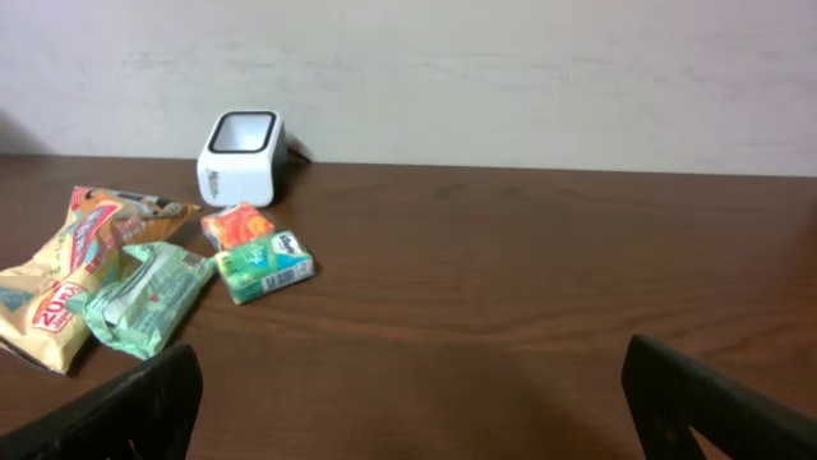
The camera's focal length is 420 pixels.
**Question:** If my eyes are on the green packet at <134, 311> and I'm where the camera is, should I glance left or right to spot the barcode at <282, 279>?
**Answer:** right

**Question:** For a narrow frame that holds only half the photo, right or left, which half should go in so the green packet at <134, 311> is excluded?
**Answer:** right

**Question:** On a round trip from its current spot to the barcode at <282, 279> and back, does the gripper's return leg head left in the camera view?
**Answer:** no

